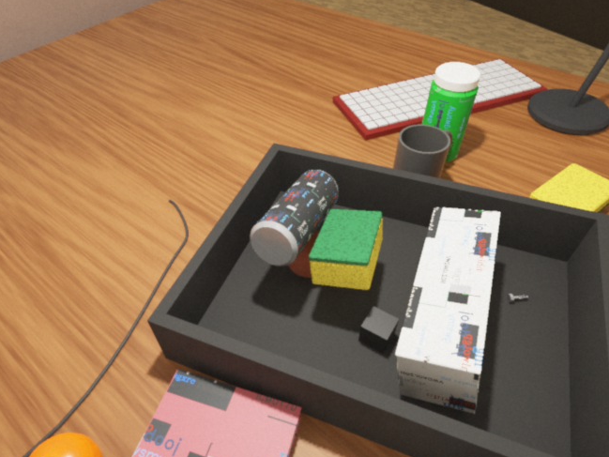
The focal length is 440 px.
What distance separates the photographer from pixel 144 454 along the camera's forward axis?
36.2cm

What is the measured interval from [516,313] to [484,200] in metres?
0.133

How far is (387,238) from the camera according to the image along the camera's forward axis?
0.568m

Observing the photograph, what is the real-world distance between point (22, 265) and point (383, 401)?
476mm

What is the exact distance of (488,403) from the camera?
1.381ft

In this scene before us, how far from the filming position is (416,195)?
21.78 inches

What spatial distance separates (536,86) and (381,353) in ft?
2.004

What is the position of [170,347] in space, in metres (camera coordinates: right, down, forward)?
(-0.134, 0.119, 0.425)

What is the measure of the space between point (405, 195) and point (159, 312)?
330mm

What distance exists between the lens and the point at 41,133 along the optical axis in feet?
2.445

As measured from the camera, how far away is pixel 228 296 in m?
0.505

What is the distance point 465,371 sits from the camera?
1.171 feet

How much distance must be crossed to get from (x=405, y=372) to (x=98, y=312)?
1.133ft

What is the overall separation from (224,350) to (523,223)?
0.376 metres

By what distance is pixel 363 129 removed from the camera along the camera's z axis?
0.720 meters

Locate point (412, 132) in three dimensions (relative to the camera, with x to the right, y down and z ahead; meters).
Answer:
(0.146, -0.129, 0.606)

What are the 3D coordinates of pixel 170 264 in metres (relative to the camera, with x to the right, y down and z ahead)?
(-0.169, 0.045, 0.537)

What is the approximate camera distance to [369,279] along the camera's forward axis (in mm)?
425
